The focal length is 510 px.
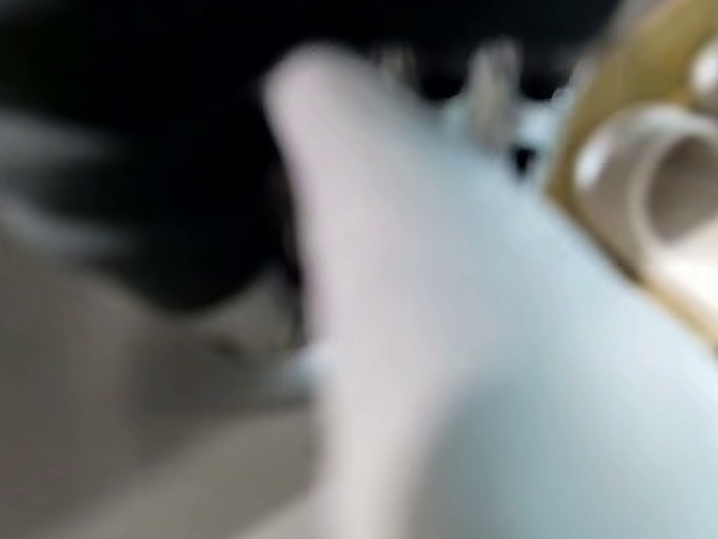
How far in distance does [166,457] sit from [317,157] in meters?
0.111

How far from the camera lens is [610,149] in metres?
0.280

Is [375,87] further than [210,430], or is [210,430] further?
[210,430]

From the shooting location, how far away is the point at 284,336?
13.1cm

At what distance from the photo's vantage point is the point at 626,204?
0.250 metres

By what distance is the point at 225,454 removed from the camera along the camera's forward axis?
15.2 centimetres

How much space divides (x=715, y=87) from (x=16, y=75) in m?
0.325

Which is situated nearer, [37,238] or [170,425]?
[37,238]

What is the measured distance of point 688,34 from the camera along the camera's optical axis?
28.7 centimetres

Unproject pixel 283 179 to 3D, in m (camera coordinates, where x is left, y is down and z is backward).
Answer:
(0.013, -0.016, -0.090)

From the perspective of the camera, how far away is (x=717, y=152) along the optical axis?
0.240m

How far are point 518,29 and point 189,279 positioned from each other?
0.070 meters

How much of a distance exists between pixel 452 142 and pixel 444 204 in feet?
0.037

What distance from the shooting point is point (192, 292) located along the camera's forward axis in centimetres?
9.9

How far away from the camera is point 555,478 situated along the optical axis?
3.81 inches

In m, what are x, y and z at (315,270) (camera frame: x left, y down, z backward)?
(0.007, 0.000, -0.088)

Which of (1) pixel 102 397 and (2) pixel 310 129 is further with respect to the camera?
(1) pixel 102 397

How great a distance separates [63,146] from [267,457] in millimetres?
117

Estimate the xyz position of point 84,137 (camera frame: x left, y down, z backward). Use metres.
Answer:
(0.034, -0.017, -0.066)

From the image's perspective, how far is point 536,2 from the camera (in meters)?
0.073
